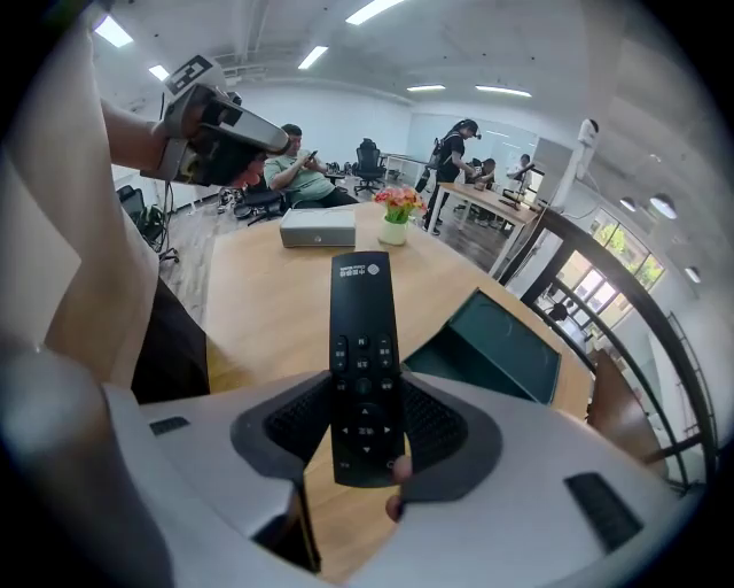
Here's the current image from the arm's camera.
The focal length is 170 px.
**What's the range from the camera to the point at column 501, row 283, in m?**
Roughly 0.764 m

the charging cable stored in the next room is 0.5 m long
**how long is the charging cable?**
0.5 m

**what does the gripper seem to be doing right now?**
picking up or moving a remote

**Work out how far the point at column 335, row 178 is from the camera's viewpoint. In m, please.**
Roughly 1.548 m

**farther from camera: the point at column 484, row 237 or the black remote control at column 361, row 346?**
The point at column 484, row 237

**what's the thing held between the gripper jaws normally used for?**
controlling a tv or set-top box

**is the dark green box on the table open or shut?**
open

